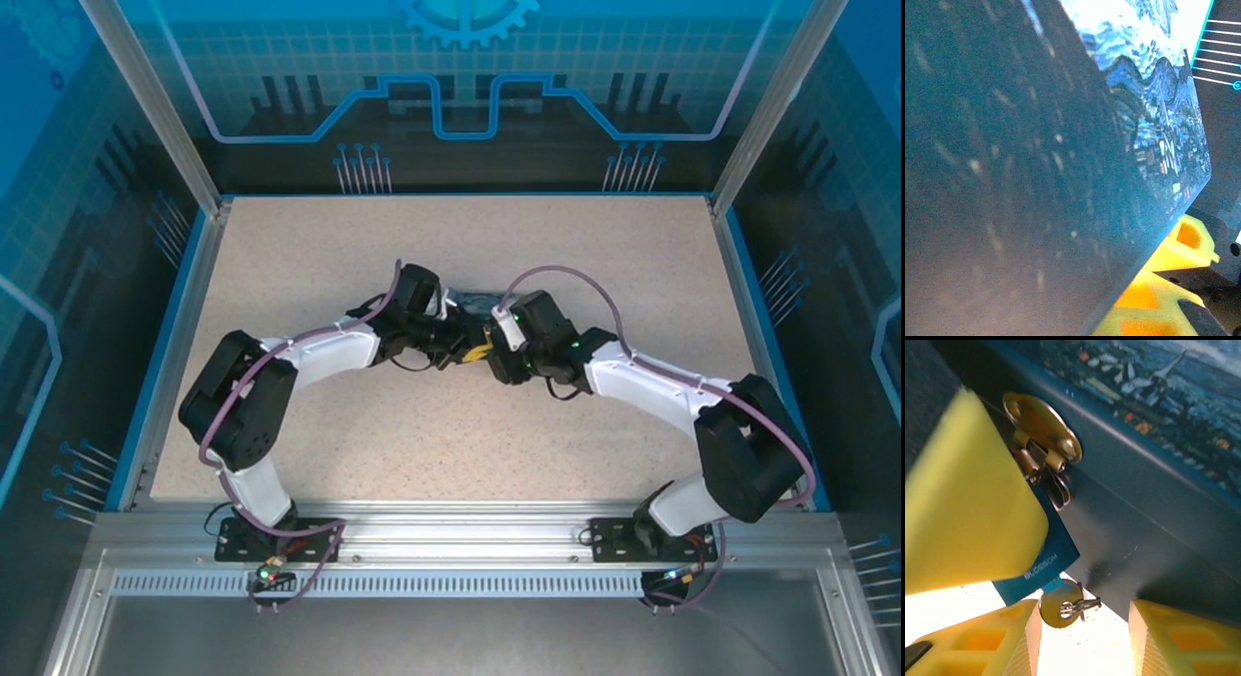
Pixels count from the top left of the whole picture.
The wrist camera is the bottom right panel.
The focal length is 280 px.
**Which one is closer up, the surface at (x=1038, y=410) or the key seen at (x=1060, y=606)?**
The nearer one is the surface at (x=1038, y=410).

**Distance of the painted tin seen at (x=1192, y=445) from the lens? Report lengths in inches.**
Close to 1.8 in.

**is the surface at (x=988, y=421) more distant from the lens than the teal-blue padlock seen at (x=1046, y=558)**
No

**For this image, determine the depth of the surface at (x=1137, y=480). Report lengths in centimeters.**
Looks like 5.2 cm.

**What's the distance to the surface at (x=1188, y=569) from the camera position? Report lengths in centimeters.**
Maybe 6.3 cm.

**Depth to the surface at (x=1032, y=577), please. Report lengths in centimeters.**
Estimated at 7.3 cm.

